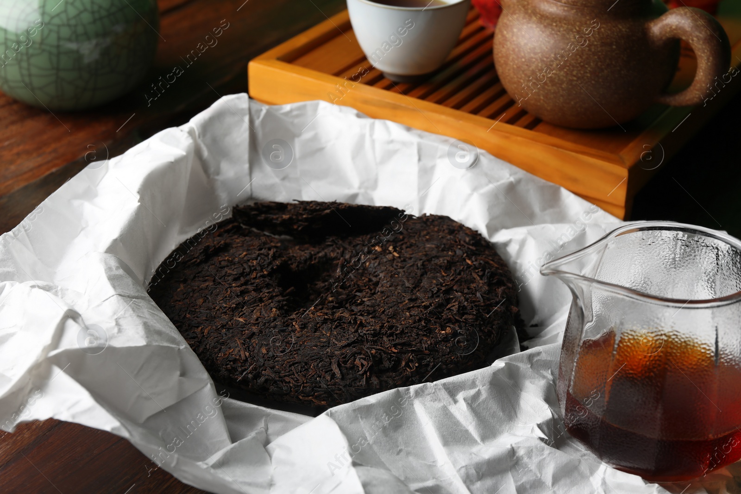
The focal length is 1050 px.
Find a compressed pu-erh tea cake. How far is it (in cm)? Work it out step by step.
Pixel: (336, 299)
Opposite edges: (153, 296), (514, 302)
Apparent span = √((514 - 153)² + (302 - 296)²) = 361 px
Physical span ≈ 20.3 cm
Distance = focal length × physical span / apparent span = 1050 × 20.3 / 361 = 59.0 cm
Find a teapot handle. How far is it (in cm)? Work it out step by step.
Pixel: (701, 45)
Opposite edges: (686, 7), (702, 101)
Apparent span = √((702 - 686)² + (101 - 7)²) = 95 px
Physical span ≈ 5.6 cm
Distance = focal length × physical span / apparent span = 1050 × 5.6 / 95 = 61.9 cm
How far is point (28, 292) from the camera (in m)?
0.540
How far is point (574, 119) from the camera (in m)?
0.660
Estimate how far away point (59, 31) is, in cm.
70.9
